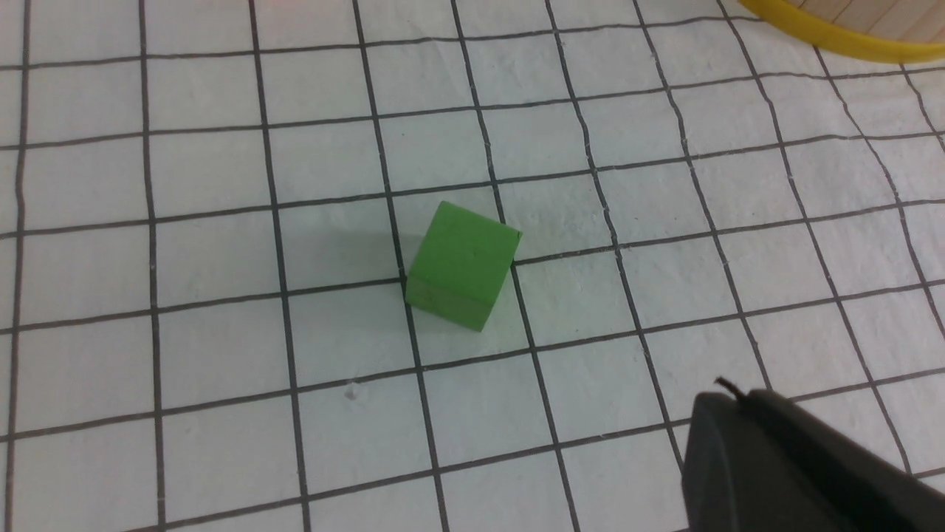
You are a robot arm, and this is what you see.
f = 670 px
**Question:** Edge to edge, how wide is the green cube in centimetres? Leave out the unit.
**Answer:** 3.5

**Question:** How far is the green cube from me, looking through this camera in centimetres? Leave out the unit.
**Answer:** 25.1

